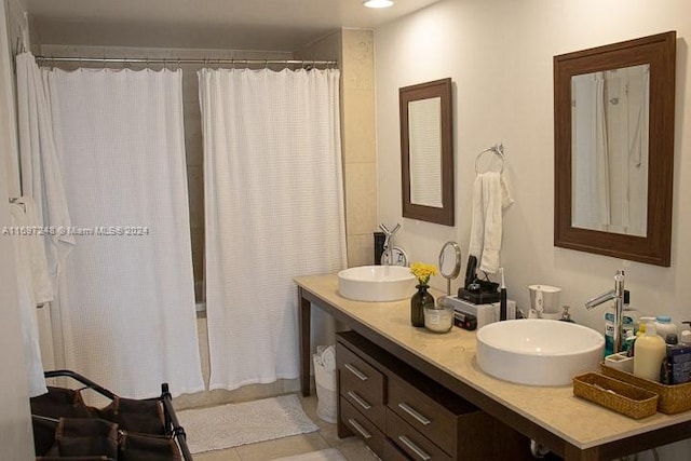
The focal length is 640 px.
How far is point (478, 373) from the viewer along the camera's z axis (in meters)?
2.13

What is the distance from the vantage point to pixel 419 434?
2461 millimetres

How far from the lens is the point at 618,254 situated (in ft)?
7.30

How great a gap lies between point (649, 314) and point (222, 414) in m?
2.44

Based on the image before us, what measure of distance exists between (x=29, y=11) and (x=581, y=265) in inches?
114

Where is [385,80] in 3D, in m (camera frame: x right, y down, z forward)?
(0.24, -0.88, 3.72)

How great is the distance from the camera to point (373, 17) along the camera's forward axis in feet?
11.4

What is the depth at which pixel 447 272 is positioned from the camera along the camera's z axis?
2953mm

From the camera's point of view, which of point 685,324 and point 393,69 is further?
point 393,69

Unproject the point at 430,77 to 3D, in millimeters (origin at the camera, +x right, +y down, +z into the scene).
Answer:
(439, -794, 3287)

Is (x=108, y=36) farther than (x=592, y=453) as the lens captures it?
Yes

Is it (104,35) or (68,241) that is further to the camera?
(104,35)

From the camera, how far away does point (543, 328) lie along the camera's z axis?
2.37 m

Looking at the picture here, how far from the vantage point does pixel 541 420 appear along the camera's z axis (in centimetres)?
176

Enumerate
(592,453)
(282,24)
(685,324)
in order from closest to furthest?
1. (592,453)
2. (685,324)
3. (282,24)

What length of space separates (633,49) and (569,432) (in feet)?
4.14

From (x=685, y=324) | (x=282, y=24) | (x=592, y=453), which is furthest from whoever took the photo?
(x=282, y=24)

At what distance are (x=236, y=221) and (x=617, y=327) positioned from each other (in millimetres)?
2218

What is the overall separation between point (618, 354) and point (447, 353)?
0.59 metres

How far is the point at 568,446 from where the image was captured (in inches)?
66.2

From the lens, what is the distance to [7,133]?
2.61 meters

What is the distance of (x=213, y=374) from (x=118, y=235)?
98 cm

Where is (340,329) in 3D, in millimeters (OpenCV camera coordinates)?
(-30, 622, 3977)
